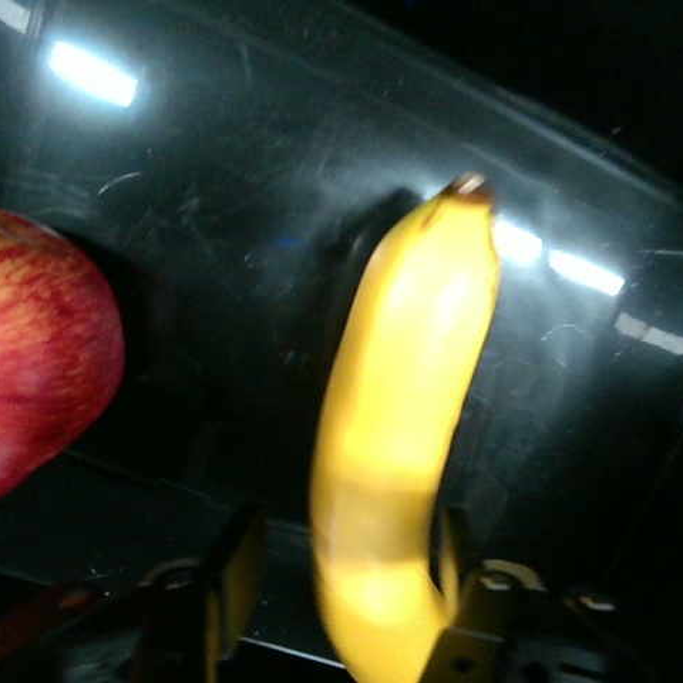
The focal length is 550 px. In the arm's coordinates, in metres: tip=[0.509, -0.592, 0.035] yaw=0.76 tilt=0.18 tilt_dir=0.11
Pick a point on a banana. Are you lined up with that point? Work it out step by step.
Banana: at (403, 413)
Where the gripper would land: (351, 556)
Error right in the image ≈ 0.015 m
Error up in the image ≈ 0.048 m
Image right, in the arm's axes = (cos(yaw), sin(yaw)) = (cos(0.76), sin(0.76)) = (0.725, 0.689)
Image up, in the arm's axes = (-sin(yaw), cos(yaw)) = (-0.689, 0.725)
Move = error right * image right + error up * image up = 0.015 * (0.725, 0.689) + 0.048 * (-0.689, 0.725) = (-0.022, 0.045) m
Goal = tip + move = (0.509, -0.592) + (-0.022, 0.045) = (0.487, -0.547) m
Distance to move = sqrt((-0.022)^2 + 0.045^2) = 0.050 m
Lined up (within 0.02 m)? 0.050 >= 0.02, so no
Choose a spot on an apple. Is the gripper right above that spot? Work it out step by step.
Apple: at (4, 357)
Where the gripper would land: (351, 556)
Error right in the image ≈ -0.073 m
Error up in the image ≈ 0.070 m
Image right, in the arm's axes = (cos(yaw), sin(yaw)) = (cos(0.76), sin(0.76)) = (0.725, 0.689)
Image up, in the arm's axes = (-sin(yaw), cos(yaw)) = (-0.689, 0.725)
Move = error right * image right + error up * image up = -0.073 * (0.725, 0.689) + 0.070 * (-0.689, 0.725) = (-0.101, 0.000) m
Goal = tip + move = (0.509, -0.592) + (-0.101, 0.000) = (0.408, -0.592) m
Distance to move = sqrt((-0.101)^2 + 0.000^2) = 0.101 m
Lined up (within 0.02 m)? 0.101 >= 0.02, so no
